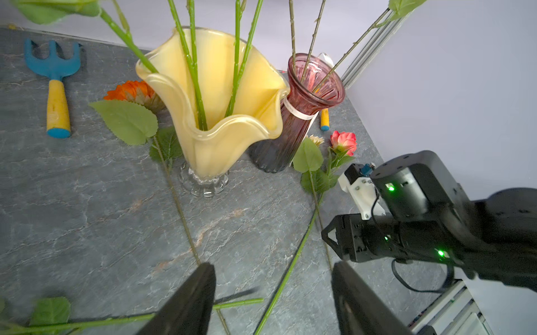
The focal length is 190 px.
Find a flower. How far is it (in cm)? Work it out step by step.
Location: (344, 141)
Endpoints: (331, 142), (356, 144)
Size in pixels = sqrt((356 - 331)**2 + (144 - 142)**2) = 25 px
Physical size ~ 6.6 cm
Depth = focal length * physical size / size in pixels = 190 * 6.6 / 25 = 50.2 cm
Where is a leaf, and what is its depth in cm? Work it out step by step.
Location: (131, 121)
Endpoints: (110, 129), (138, 104)
Size in pixels = sqrt((138 - 110)**2 + (129 - 104)**2) = 38 px
Physical size ~ 6.4 cm
Depth = focal length * physical size / size in pixels = 190 * 6.4 / 38 = 32.0 cm
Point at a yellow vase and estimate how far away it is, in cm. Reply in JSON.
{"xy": [260, 83], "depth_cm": 23.3}
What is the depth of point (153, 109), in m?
0.353
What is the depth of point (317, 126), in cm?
57.6
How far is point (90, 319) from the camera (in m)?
0.234
